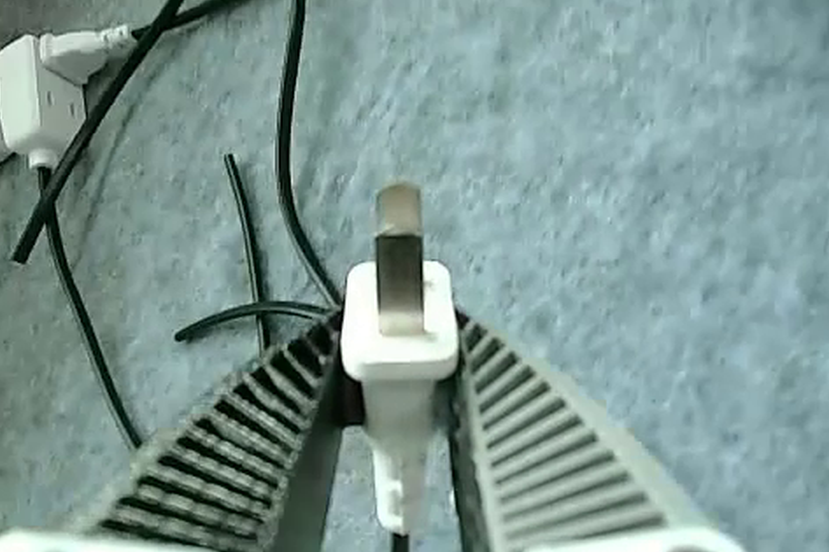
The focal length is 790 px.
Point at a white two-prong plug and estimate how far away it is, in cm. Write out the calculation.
Location: (398, 305)
Endpoints: (342, 359), (456, 359)
Size in the image = 456 − 342 = 114 px
True size ≈ 1.6 cm
Distance from the camera = focal length × true size ÷ size in the image = 790 × 1.6 ÷ 114 = 11.1 cm
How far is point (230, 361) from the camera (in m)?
0.256
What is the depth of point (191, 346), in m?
0.266
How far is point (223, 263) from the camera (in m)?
0.268
